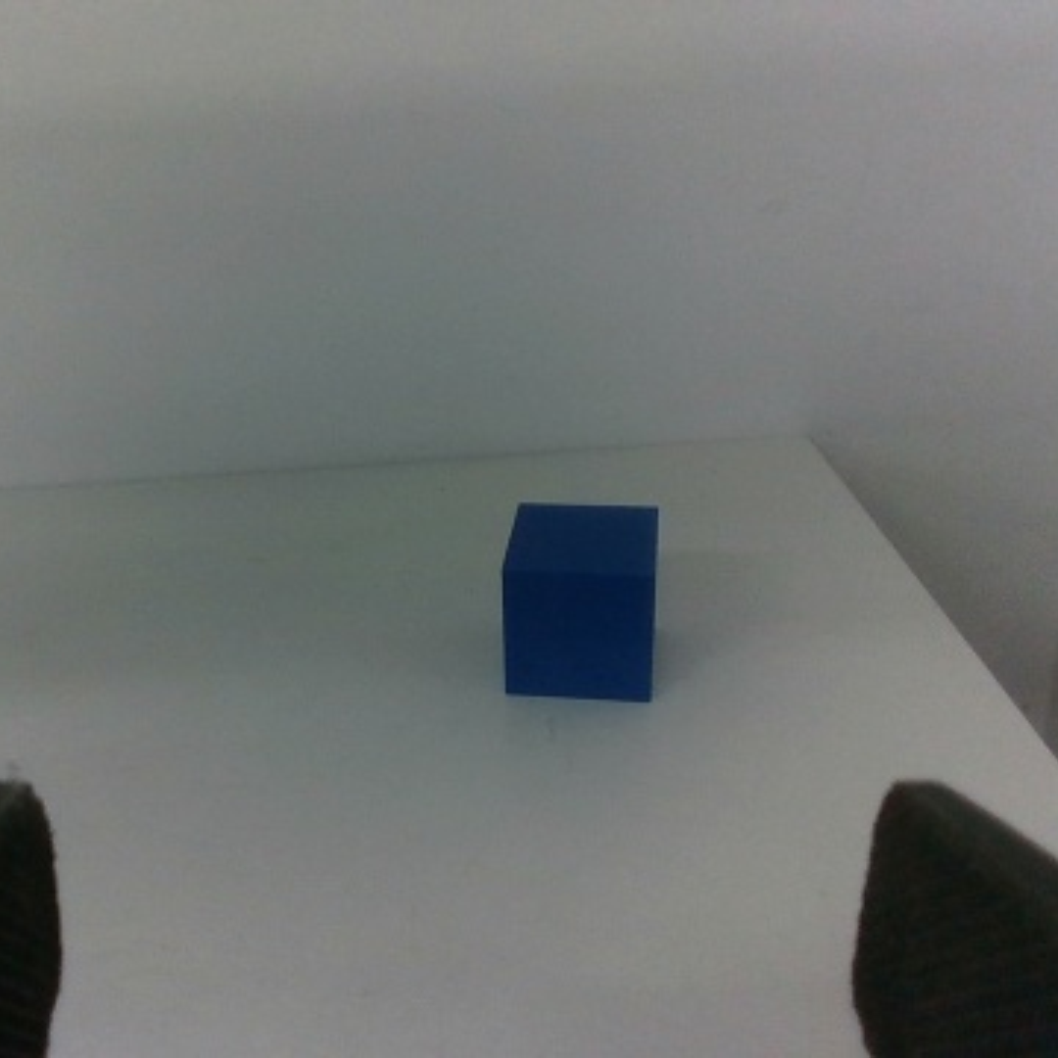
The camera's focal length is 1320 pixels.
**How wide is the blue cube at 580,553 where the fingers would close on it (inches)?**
Approx. 2.0 inches.

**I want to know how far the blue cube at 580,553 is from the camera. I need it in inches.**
Approx. 17.6 inches.

